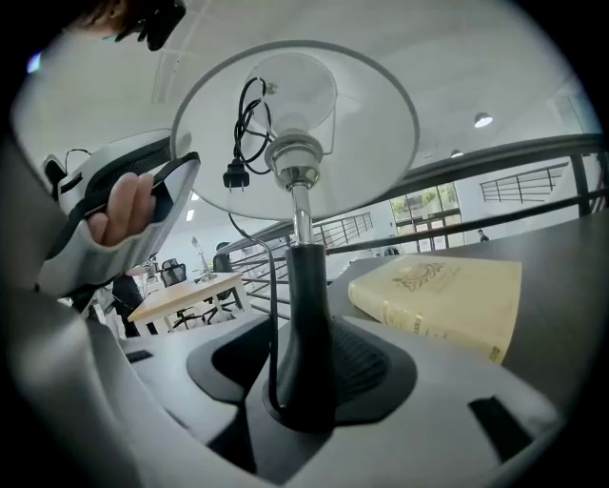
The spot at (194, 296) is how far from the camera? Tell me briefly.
Its depth is about 727 millimeters.

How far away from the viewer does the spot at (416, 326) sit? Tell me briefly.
It's about 114 millimeters away.

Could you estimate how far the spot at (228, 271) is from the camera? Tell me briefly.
Roughly 1714 millimeters.

